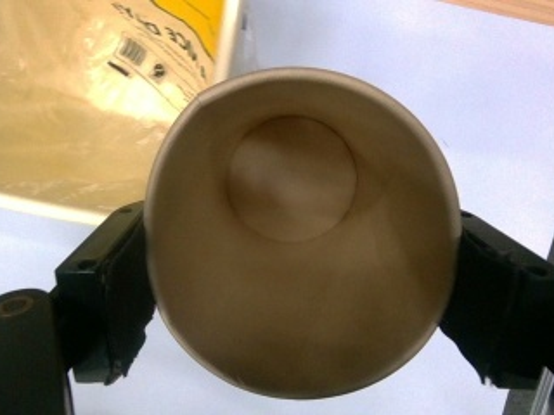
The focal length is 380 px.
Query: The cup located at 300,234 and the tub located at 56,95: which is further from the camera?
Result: The tub
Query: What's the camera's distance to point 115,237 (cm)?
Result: 7.5 cm
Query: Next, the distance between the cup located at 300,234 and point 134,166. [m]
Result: 0.209 m
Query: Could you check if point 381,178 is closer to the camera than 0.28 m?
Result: Yes
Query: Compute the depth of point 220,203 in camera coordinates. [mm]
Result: 141 mm
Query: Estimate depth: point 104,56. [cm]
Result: 30.8 cm
